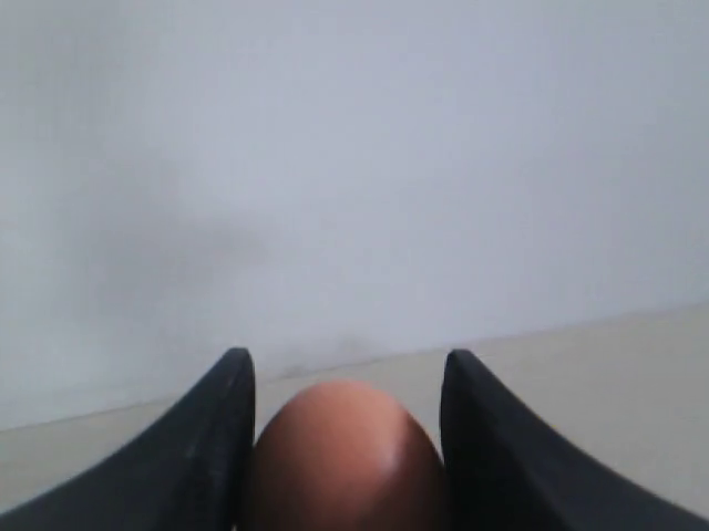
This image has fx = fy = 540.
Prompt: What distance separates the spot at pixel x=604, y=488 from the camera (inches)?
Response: 2.6 in, roughly.

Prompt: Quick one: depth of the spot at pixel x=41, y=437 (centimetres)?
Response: Somewhere near 53.4 cm.

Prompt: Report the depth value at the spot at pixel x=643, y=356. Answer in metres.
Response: 0.418 m.

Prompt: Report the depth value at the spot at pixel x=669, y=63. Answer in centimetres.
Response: The camera is 41.7 cm from the spot at pixel x=669, y=63.

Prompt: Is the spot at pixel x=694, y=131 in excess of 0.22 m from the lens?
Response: yes

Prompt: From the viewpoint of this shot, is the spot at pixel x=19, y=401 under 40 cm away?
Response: no

